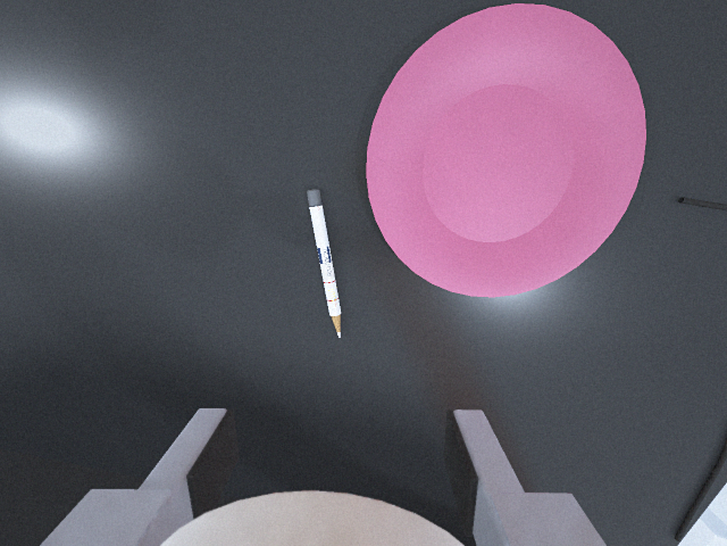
From the viewpoint of this photo, the pen @ (325, 256) is 25.7cm away.
The plate @ (506, 150) appears at a camera distance of 23.9cm.
The distance from the plate @ (506, 150) to the pen @ (325, 256) is 15.6cm.
The camera's distance to point (544, 347) comes out to 29.0cm.
Measured in 3D, the distance from point (544, 347) to point (354, 308) is 17.3cm.
A string stretched from point (453, 272) to point (667, 80) would measure 19.8cm.
The depth of point (7, 215) is 25.9cm.
Point (369, 182) is at a depth of 23.5cm.
